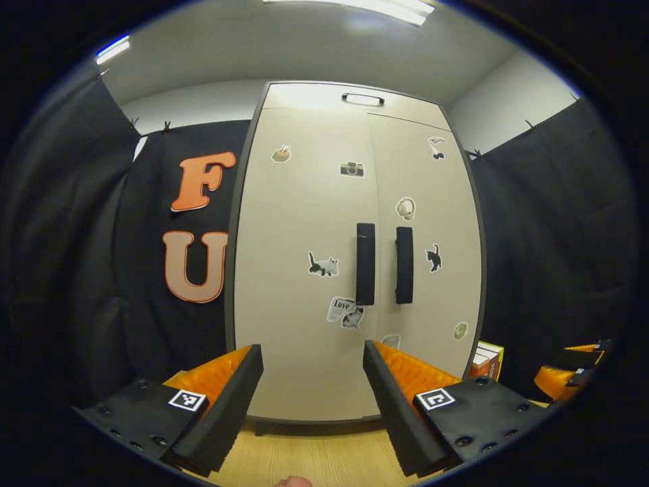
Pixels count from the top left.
(1) Give a pixel on the pale shoe cabinet, and its distance along the optical axis in centimetres. (Use 'n/a' if it's out of view.)
Solution: (314,224), 37.2 centimeters
